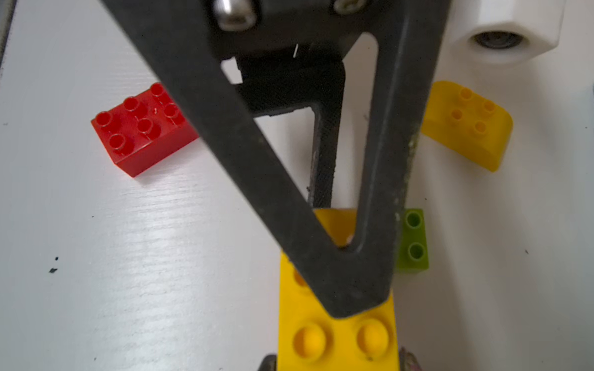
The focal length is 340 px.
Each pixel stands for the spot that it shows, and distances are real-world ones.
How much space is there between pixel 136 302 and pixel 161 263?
0.02 metres

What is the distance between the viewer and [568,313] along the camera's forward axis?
17.5 centimetres

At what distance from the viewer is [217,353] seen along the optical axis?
17.9cm

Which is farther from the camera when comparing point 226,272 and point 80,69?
point 80,69

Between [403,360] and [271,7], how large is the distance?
86mm

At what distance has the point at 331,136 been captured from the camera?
0.13 metres

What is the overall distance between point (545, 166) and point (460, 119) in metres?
0.07

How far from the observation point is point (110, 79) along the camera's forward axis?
23.6 cm

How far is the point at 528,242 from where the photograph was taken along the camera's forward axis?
0.19 metres

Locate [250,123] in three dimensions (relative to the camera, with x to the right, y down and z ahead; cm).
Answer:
(-0.9, -1.2, 7.0)

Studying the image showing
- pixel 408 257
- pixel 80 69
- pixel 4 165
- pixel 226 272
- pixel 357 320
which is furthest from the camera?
pixel 80 69

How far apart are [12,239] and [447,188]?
0.824 feet

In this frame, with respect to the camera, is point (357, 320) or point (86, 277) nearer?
point (357, 320)

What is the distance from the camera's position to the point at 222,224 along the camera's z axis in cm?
20.1

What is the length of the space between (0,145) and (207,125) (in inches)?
8.72

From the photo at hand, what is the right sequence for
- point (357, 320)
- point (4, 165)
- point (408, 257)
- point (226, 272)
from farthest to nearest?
point (4, 165)
point (226, 272)
point (408, 257)
point (357, 320)

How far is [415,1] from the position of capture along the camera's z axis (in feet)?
0.20

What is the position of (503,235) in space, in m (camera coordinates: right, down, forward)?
(0.127, 0.029, 0.191)

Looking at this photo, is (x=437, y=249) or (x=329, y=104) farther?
(x=437, y=249)

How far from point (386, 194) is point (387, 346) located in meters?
0.04

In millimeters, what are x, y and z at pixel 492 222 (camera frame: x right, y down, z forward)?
(121, 22, 193)

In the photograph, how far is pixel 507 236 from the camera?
190 millimetres

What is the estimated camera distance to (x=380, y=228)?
0.252ft
